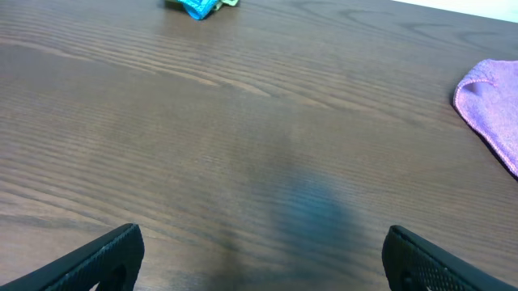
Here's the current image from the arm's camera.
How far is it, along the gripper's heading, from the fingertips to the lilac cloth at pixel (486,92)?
Approximately 278 millimeters.
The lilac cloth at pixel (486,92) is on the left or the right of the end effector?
It's right for the lilac cloth at pixel (486,92).
